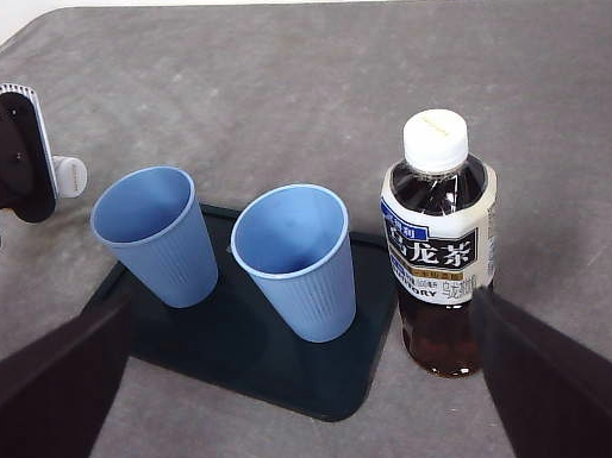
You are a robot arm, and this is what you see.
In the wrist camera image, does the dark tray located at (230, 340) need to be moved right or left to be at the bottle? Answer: right
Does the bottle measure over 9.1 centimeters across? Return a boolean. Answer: false
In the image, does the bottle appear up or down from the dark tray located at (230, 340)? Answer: up
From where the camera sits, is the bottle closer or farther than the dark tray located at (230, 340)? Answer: closer
